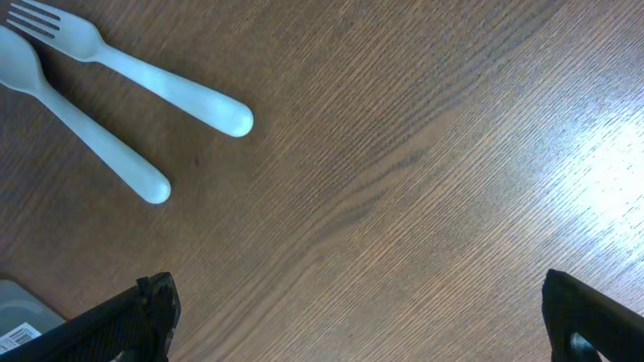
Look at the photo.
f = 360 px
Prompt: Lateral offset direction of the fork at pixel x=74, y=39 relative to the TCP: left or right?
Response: left

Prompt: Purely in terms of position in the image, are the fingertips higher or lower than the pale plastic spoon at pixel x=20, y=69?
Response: lower

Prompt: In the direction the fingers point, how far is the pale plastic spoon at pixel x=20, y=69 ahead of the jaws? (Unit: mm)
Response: 158 mm

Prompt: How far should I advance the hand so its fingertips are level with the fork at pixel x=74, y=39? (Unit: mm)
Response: 162 mm

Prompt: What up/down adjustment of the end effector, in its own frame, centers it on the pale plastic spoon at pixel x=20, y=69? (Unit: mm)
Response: up by 30 mm

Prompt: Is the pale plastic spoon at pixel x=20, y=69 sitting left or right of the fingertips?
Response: left

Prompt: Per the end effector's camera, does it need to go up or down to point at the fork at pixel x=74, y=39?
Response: up

